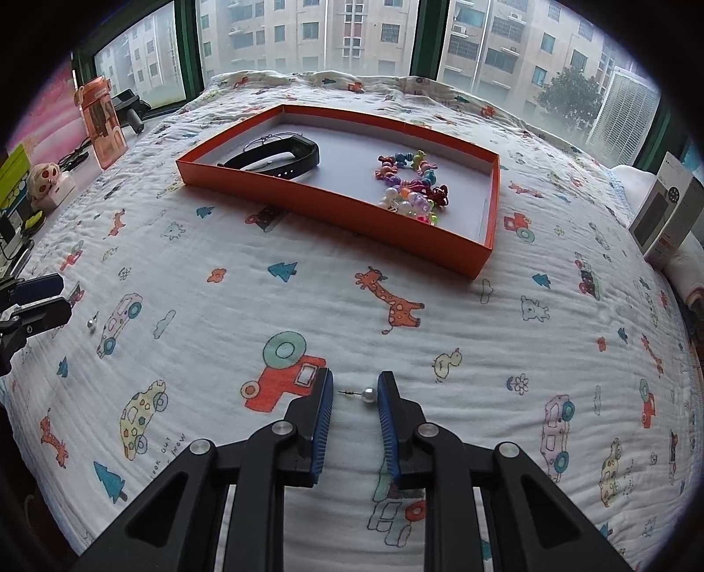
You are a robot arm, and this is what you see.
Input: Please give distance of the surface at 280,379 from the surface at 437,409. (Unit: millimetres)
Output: Approx. 80 millimeters.
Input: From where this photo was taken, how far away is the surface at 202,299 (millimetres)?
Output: Approx. 153 millimeters.
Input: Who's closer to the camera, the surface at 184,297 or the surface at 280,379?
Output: The surface at 280,379.
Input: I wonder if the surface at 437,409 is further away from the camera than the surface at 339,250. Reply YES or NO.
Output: NO.
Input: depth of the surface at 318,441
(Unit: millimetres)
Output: Approx. 78 millimeters.
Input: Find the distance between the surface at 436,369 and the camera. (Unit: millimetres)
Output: Approx. 136 millimeters.
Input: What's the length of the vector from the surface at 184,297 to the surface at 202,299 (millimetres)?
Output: Approx. 15 millimeters.
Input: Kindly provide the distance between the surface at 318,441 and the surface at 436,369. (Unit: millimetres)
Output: Approx. 80 millimeters.
